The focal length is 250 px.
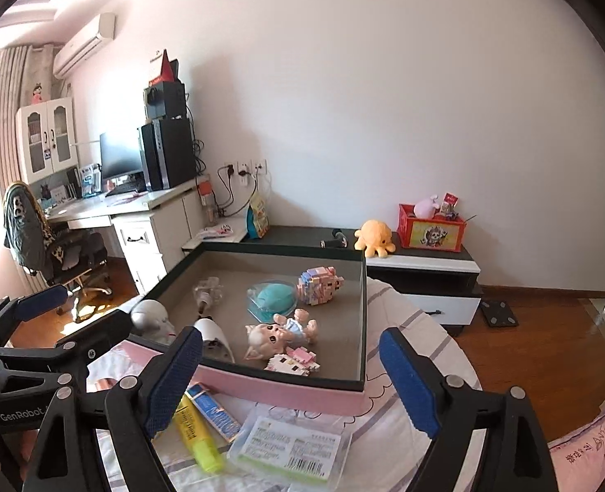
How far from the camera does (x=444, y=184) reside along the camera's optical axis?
3.976 ft

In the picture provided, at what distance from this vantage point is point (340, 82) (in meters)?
1.096

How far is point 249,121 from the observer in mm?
1256

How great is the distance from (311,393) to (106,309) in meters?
1.856

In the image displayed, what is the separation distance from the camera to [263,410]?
8.16 inches

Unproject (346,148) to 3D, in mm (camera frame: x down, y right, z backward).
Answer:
(-507, 234, -1241)

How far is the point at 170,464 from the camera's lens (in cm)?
14.0

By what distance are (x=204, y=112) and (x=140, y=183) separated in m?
0.592

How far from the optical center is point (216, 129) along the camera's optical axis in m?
1.296

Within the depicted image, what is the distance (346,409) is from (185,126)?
145.4 cm

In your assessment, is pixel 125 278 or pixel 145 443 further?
pixel 125 278

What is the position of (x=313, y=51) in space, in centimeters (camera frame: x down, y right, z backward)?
(-101.9, 7.1, -103.8)

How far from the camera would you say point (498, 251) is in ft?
4.202

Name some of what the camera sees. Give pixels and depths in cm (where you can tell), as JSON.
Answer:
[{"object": "low black-and-white cabinet", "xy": [422, 265], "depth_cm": 103.3}, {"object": "highlighter", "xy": [195, 434], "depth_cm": 16.7}, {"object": "clear packet", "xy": [290, 446]}]

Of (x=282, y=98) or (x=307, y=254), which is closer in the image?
(x=307, y=254)

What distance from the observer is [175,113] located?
110.2cm

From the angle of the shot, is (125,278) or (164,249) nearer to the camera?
(164,249)

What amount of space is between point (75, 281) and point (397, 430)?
2.110 metres
